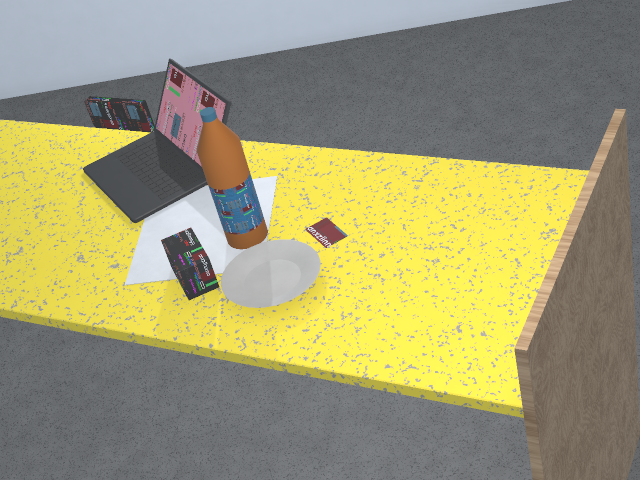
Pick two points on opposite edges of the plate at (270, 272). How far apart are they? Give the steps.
True size ≈ 19.8 cm
Opposite edges: (222, 289), (318, 257)
Apparent size = √((318 − 222)² + (289 − 257)²) = 101 px
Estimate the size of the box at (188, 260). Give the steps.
True size ≈ 13.8 cm
Opposite edges: (177, 233), (203, 293)
Apparent size = √((203 − 177)² + (293 − 233)²) = 65 px
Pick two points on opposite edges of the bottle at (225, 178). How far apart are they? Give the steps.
True size ≈ 8.5 cm
Opposite edges: (208, 184), (249, 170)
Apparent size = √((249 − 208)² + (184 − 170)²) = 43 px
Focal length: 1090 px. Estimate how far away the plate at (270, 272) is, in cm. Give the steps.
Depth = focal length × true size ÷ apparent size = 1090 × 19.8 ÷ 101 = 213.7 cm
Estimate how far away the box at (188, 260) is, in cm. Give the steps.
Depth = focal length × true size ÷ apparent size = 1090 × 13.8 ÷ 65 = 231.4 cm
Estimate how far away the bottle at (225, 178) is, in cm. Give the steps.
Depth = focal length × true size ÷ apparent size = 1090 × 8.5 ÷ 43 = 215.5 cm
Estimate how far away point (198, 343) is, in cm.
205.9
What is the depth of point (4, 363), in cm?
340.0
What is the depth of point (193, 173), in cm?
249.3
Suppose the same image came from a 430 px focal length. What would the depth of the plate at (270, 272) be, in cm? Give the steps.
Depth = focal length × true size ÷ apparent size = 430 × 19.8 ÷ 101 = 84.3 cm
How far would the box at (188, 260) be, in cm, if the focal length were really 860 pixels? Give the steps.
Depth = focal length × true size ÷ apparent size = 860 × 13.8 ÷ 65 = 182.6 cm
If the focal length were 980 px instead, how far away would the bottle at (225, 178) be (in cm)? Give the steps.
Depth = focal length × true size ÷ apparent size = 980 × 8.5 ÷ 43 = 193.7 cm
